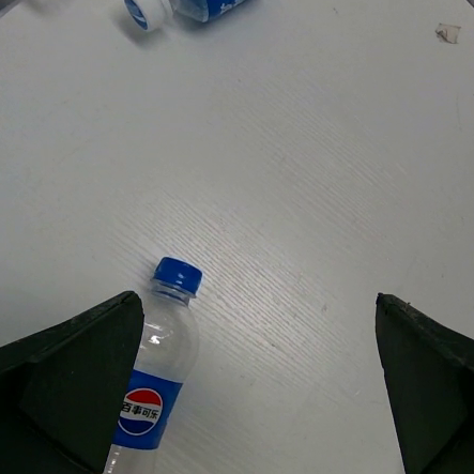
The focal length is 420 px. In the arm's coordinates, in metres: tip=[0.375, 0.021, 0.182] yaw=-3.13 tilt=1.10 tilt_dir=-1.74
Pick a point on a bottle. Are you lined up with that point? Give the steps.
Bottle: at (169, 345)
Going straight down, the gripper lands at: (194, 316)
Gap right in the image ≈ -0.017 m
Gap up in the image ≈ -0.018 m
Image right, in the arm's axes = (cos(yaw), sin(yaw)) = (cos(-3.13), sin(-3.13)) = (-1.000, -0.012)
Image up, in the arm's axes = (-sin(yaw), cos(yaw)) = (0.012, -1.000)
Move = gap right × image right + gap up × image up = -0.017 × (-1.000, -0.012) + (-0.018) × (0.012, -1.000) = (0.017, 0.018) m
Goal = tip + move = (0.375, 0.021) + (0.017, 0.018) = (0.392, 0.039) m
Length of the move = √(0.017² + 0.018²) = 0.025 m
Lined up (within 0.02 m)? 0.025 ≥ 0.02, so no
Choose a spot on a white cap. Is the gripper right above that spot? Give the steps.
White cap: at (146, 18)
Going straight down, the gripper lands at: (194, 316)
Gap right in the image ≈ -0.044 m
Gap up in the image ≈ 0.208 m
Image right, in the arm's axes = (cos(yaw), sin(yaw)) = (cos(-3.13), sin(-3.13)) = (-1.000, -0.012)
Image up, in the arm's axes = (-sin(yaw), cos(yaw)) = (0.012, -1.000)
Move = gap right × image right + gap up × image up = -0.044 × (-1.000, -0.012) + 0.208 × (0.012, -1.000) = (0.046, -0.207) m
Goal = tip + move = (0.375, 0.021) + (0.046, -0.207) = (0.421, -0.186) m
Length of the move = √(0.046² + (-0.207)²) = 0.212 m
Lined up (within 0.02 m)? 0.212 ≥ 0.02, so no
